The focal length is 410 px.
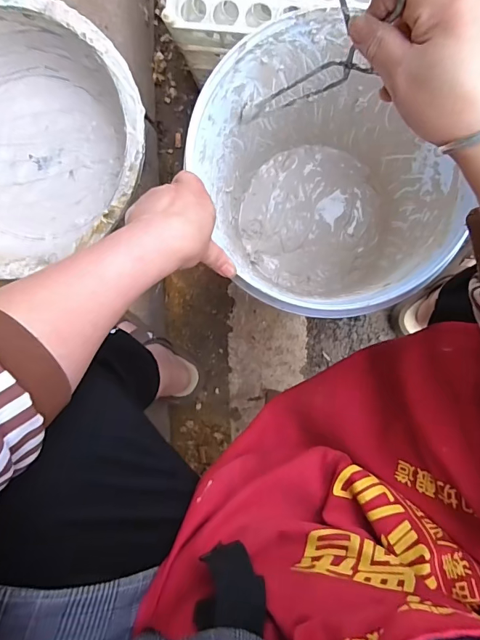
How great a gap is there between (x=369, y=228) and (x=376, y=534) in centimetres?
53.7

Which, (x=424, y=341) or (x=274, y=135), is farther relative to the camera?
(x=274, y=135)

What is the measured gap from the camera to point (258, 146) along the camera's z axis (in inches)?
25.23

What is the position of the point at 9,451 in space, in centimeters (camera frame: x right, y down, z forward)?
(-12.2, 6.9, 22.9)

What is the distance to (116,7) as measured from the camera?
661 mm

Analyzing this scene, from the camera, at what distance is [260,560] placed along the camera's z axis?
316mm

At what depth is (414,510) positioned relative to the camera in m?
0.328

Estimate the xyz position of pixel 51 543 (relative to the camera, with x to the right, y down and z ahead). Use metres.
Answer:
(-0.128, 0.153, 0.298)

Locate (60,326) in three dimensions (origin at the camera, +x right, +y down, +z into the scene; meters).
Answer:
(-0.106, 0.003, 0.250)

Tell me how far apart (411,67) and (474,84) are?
0.034 m

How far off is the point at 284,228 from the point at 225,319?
0.204 metres

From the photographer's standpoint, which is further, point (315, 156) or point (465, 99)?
point (315, 156)

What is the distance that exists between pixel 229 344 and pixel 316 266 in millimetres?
220

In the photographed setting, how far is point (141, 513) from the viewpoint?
34.0 centimetres

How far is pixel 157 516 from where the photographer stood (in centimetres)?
34.7

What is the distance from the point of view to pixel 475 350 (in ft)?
1.092

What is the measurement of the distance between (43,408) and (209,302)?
0.555 metres

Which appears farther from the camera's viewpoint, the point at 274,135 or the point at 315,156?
the point at 315,156

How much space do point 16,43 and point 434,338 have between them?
71.7cm

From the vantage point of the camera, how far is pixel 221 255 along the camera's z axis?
400 mm

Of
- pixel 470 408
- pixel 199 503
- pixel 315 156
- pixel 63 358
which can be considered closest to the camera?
pixel 63 358

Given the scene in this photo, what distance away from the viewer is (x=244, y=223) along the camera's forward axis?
74.1 cm

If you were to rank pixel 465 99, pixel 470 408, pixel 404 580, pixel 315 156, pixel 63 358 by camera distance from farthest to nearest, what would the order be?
pixel 315 156
pixel 470 408
pixel 404 580
pixel 63 358
pixel 465 99
